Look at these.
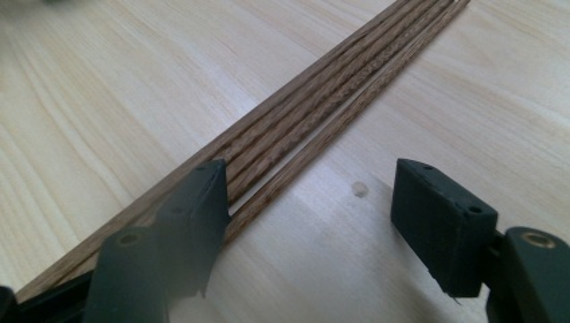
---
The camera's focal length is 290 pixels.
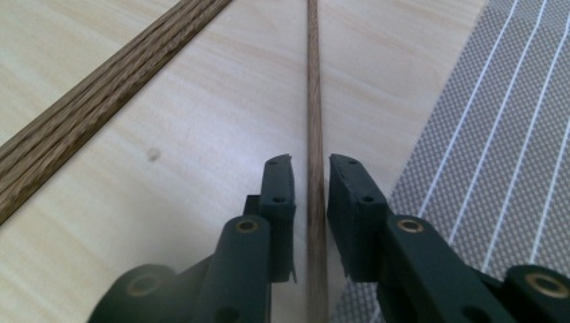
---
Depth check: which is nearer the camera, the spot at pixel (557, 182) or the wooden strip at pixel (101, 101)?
The spot at pixel (557, 182)
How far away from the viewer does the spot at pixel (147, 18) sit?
About 6.4 in
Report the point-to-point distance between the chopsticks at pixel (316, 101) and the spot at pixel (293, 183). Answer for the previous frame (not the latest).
About 1.5 in
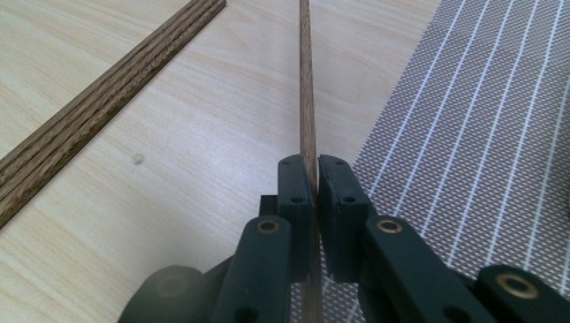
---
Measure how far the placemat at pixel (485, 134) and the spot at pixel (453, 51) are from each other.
About 2.2 in
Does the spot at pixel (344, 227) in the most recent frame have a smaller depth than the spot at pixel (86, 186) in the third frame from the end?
Yep
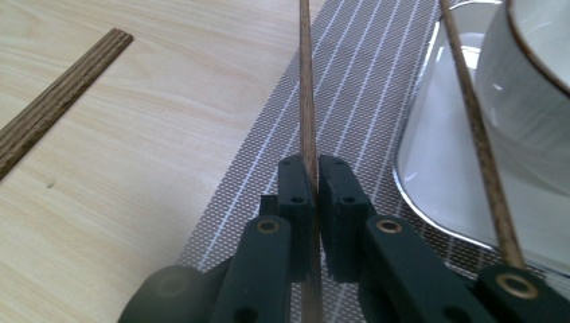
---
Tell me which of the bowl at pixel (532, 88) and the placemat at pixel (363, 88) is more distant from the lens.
The placemat
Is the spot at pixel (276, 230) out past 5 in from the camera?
Nope
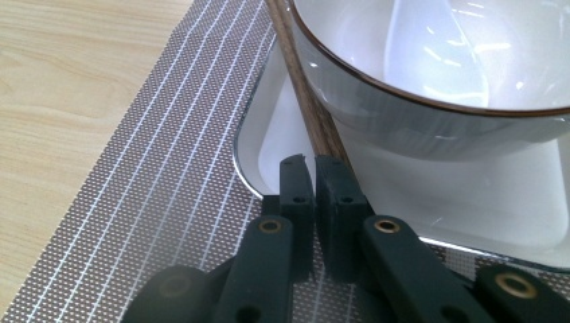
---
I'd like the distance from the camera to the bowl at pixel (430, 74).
About 4.9 in
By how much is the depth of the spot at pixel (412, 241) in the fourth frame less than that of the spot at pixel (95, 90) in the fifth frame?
4.6 in
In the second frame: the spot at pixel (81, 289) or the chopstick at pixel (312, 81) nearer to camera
The spot at pixel (81, 289)
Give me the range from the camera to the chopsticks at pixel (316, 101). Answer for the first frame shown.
About 4.9 in
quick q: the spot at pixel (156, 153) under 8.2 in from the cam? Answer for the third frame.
Yep
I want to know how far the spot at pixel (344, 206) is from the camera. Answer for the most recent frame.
About 2.9 in
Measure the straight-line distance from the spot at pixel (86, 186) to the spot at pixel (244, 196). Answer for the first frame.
About 2.7 in
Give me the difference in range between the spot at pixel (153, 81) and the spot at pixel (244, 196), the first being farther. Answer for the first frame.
About 1.2 in
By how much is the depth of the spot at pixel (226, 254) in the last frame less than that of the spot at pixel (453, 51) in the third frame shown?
1.4 in
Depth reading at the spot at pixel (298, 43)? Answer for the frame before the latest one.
About 7.9 in
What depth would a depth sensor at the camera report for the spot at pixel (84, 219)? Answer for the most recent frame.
About 5.5 in
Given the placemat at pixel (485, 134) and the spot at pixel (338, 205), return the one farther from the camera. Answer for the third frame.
The placemat at pixel (485, 134)
